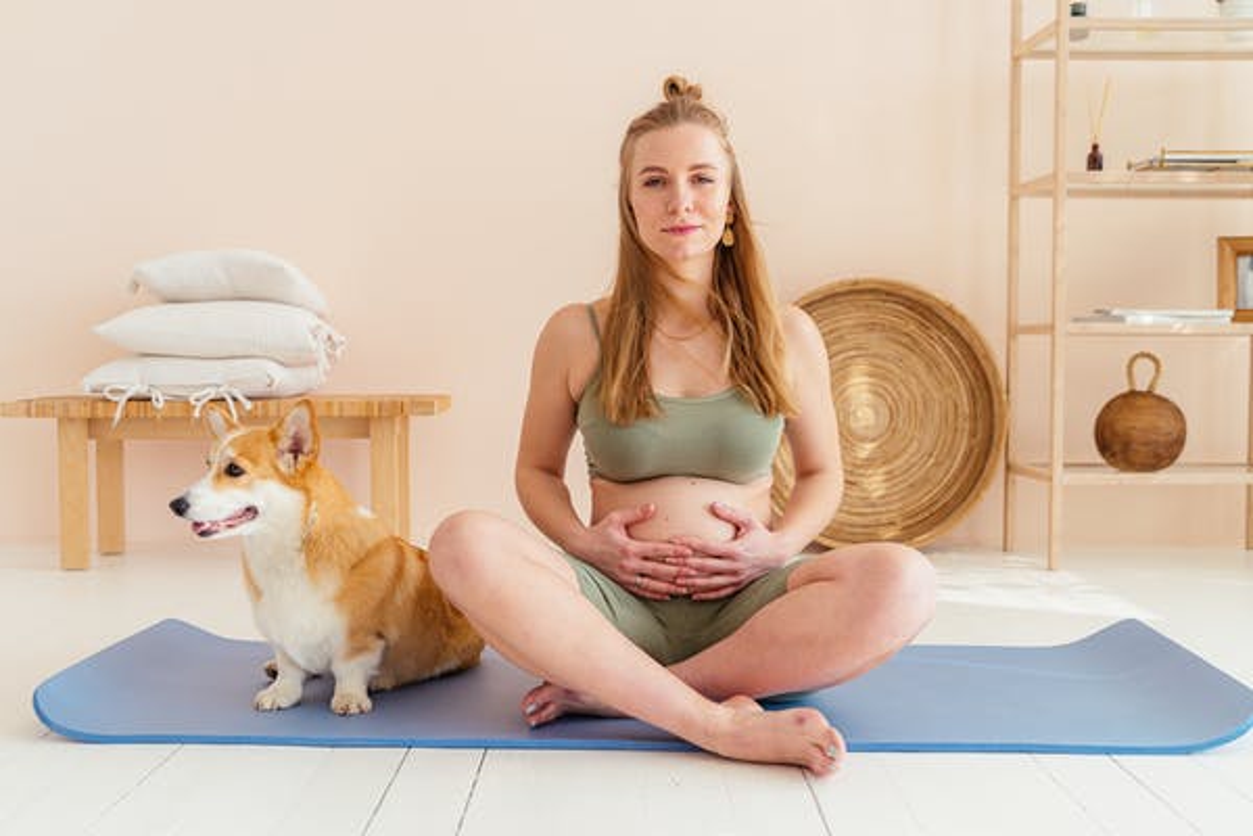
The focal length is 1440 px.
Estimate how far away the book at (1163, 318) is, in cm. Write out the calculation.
Endpoints: (1074, 317), (1232, 316)
Real size ≈ 33.9 cm
Apparent size = √((1232 − 1074)² + (317 − 316)²) = 158 px
Distance from the camera = focal length × real size ÷ apparent size = 1440 × 33.9 ÷ 158 = 309.0 cm
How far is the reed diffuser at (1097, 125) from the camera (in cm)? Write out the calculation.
Endpoints: (1106, 79), (1098, 172)
Real size ≈ 21.9 cm
Apparent size = √((1106 − 1098)² + (172 − 79)²) = 93 px
Distance from the camera = focal length × real size ÷ apparent size = 1440 × 21.9 ÷ 93 = 339.1 cm
